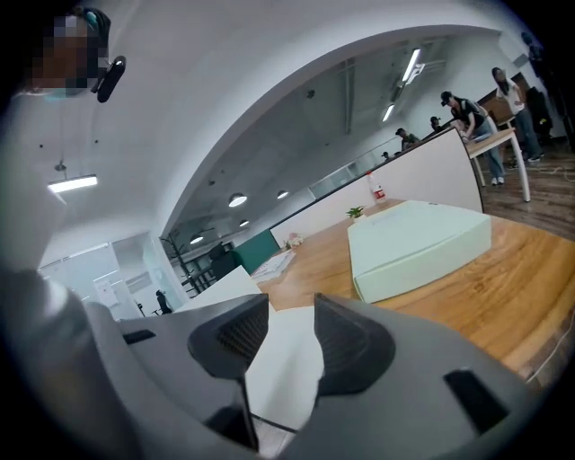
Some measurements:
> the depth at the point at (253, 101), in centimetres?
104.5 centimetres.
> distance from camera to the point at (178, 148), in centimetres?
I'd estimate 156.4 centimetres.
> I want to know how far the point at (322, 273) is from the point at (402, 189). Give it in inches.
roughly 33.3 inches
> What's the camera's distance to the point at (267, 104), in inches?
Close to 44.4 inches.
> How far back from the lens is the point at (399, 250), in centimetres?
Maybe 17.3 centimetres.
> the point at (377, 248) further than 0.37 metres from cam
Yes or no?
no
